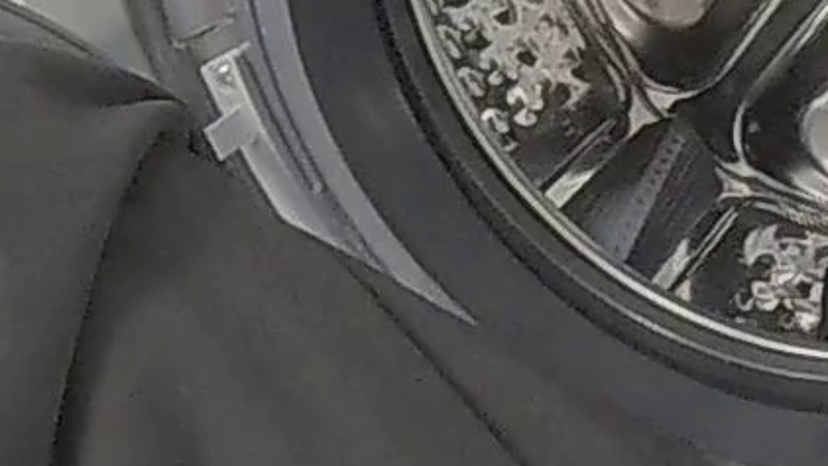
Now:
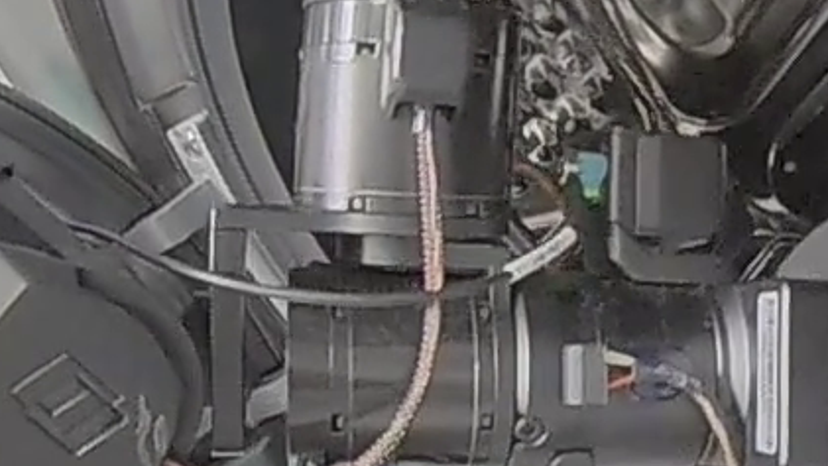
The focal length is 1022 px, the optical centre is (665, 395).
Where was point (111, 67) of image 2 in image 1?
[151, 7]
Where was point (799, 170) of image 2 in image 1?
[764, 132]
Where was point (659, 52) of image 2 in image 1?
[632, 25]
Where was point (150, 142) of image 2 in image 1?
[185, 76]
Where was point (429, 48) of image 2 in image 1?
moved
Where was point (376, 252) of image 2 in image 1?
moved
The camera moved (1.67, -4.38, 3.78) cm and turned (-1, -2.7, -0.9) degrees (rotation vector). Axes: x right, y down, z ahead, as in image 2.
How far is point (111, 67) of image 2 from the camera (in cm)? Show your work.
Match in image 1: (151, 7)
Lens distortion: too large to triangulate
Depth by eye ≈ 33.2 cm
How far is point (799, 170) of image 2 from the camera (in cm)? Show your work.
Match in image 1: (764, 132)
Lens distortion: small
Without the rotation = (764, 132) rotated by (1, 2.7, 0.9) degrees = (818, 113)
Disparity in y = 113 - 170 = -57 px
Pixels from centre = 113 - 395 = -282 px
Depth = (focal length * move down - pixels from centre * move ahead) / disparity = (1022 * (-4.38) - (-282) * 3.78) / (-57) = (-4476.36 - (-1065.96)) / (-57) = -3410.4 / (-57) = 59.8 cm
